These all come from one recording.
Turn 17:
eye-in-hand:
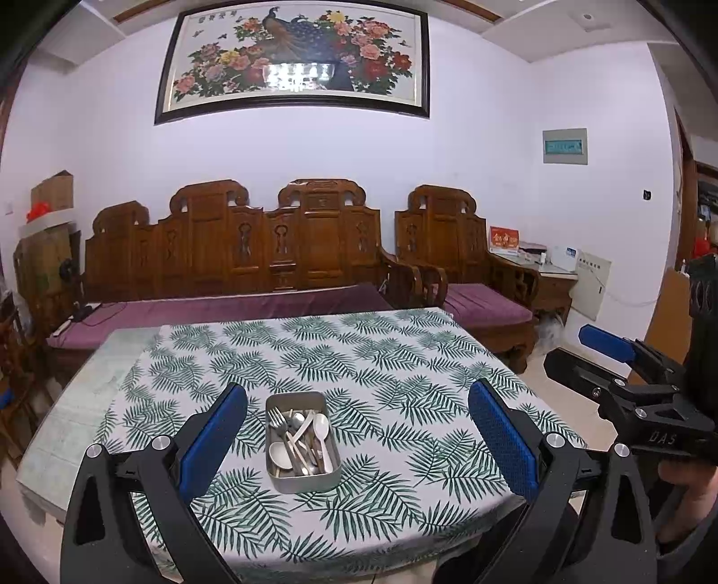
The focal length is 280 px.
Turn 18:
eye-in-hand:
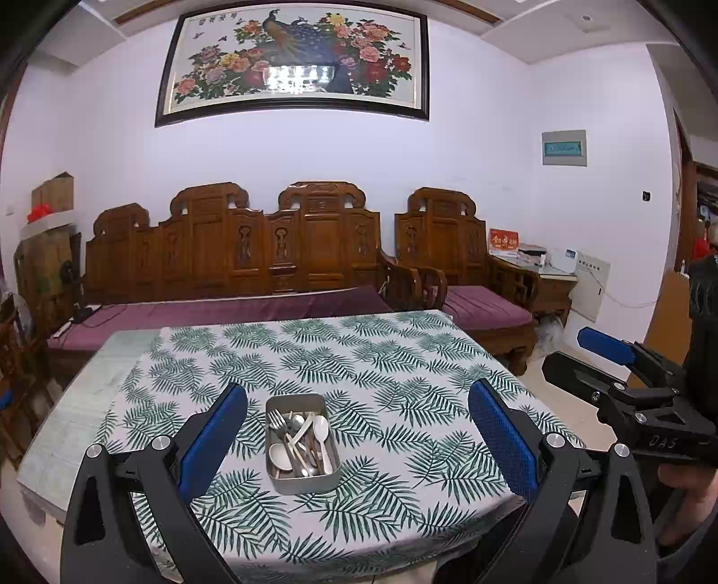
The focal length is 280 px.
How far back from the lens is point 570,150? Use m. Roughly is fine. 1.4 meters
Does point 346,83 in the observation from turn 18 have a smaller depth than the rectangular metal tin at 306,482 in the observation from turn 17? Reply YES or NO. NO
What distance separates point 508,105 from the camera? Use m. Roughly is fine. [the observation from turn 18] 1.5 meters
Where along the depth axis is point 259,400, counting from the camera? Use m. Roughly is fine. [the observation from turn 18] 0.6 meters
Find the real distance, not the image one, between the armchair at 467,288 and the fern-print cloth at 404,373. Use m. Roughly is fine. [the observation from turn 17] 1.2 meters
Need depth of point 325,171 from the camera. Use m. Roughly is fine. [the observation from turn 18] 1.5 meters
